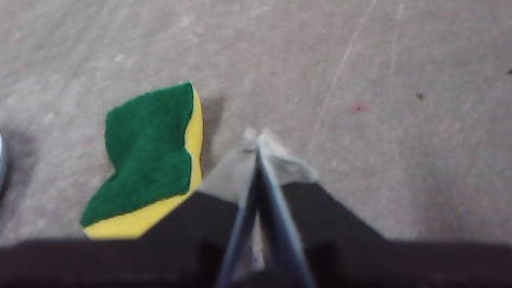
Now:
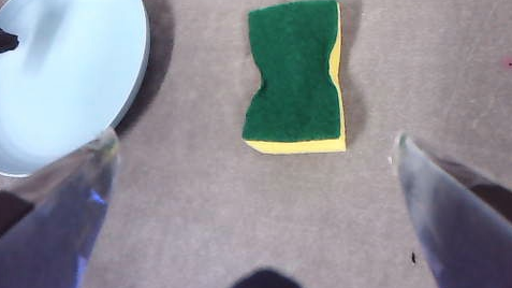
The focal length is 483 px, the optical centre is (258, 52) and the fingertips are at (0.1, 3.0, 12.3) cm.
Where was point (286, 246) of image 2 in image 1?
out of view
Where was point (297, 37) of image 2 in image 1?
[151, 116]
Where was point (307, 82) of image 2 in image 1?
[157, 149]
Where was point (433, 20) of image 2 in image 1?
[287, 95]
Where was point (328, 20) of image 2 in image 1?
[183, 98]
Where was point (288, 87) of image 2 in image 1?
[137, 159]
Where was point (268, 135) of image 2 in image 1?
[109, 210]
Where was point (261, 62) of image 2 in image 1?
[116, 156]
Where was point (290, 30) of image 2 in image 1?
[144, 112]
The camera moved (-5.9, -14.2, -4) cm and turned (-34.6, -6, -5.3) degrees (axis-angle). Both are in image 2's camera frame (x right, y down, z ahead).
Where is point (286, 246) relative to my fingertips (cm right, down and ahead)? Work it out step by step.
Same point in image 1: out of view, so can't triangulate
Depth by eye ~ 31.5 cm
Right of the camera = (x - centre x) * depth / focal length = (286 - 258) * 31.5 / 483 = 1.8 cm
Down from the camera = (y - centre y) * depth / focal length = (246 - 52) * 31.5 / 483 = 12.7 cm
Offset = (right, down, depth) - fingertips = (1.8, 12.7, 31.5) - (0.1, 3.0, 12.3) = (1.7, 9.7, 19.2) cm
Between the fingers? no
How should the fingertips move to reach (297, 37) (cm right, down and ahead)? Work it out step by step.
Same point in image 1: (151, 116)
Lens distortion: small
Corrected for the turn = (151, 116) rotated by (34.6, 6, 5.3) degrees = (204, -202)
Shift in y = -202 - 37 = -239 px
Pixels from centre = -202 - 52 = -254 px
Depth = (focal length * move down - pixels from centre * move ahead) / shift = (483 * (-14.2) - (-254) * (-4)) / (-239) = (-6858.6 - 1016) / (-239) = -7874.6 / (-239) = 32.9 cm
Right of the camera = (x - centre x) * depth / focal length = (297 - 258) * 32.9 / 483 = 2.7 cm
Down from the camera = (y - centre y) * depth / focal length = (37 - 52) * 32.9 / 483 = -1.0 cm
Offset = (right, down, depth) - fingertips = (2.7, -1.0, 32.9) - (0.1, 3.0, 12.3) = (2.6, -4.0, 20.6) cm
Between the fingers? no
